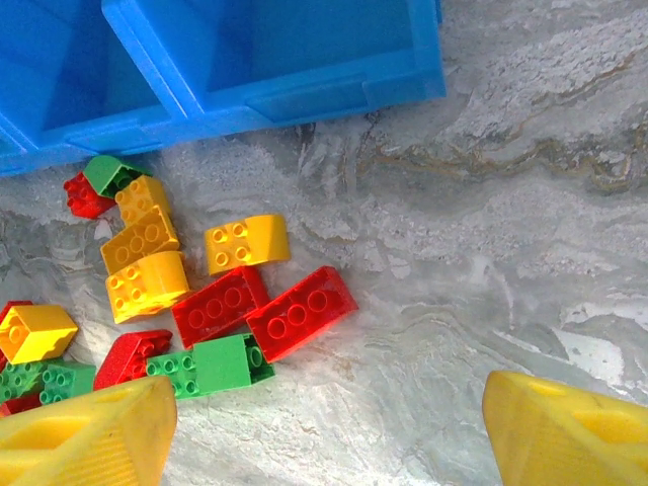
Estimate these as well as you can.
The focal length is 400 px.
(1) Find the distance between the spot at pixel column 194, row 421 and the camera. Use cm.
Solution: 28.4 cm
(2) If you measured straight from the spot at pixel column 410, row 147 to the red lego at column 301, row 311 with a ruler, what would you get (cm)?
Solution: 12.4 cm
(3) What's the camera's distance to the spot at pixel column 383, row 352 (cm)?
Solution: 24.2 cm
